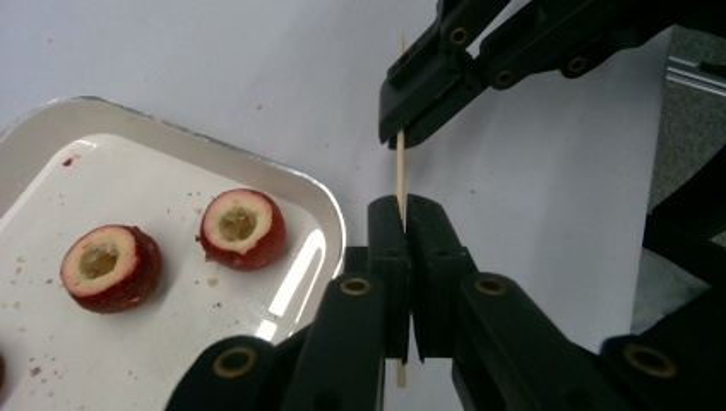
(1) whether the spot at pixel <437, 221> is farther from the viewer than the white tray at <331, 220>
Solution: No
(2) Depth reading at the spot at pixel <220, 45>?
Solution: About 195 mm
(3) Any idea how far the spot at pixel <220, 45> is from the white tray at <331, 220>?
Solution: About 120 mm
(4) How far do you reckon the spot at pixel <178, 355> is from the spot at pixel <67, 384>?
Solution: About 39 mm
(5) Where along the depth axis is the spot at pixel <67, 384>, counting from the camera?
Solution: About 131 mm
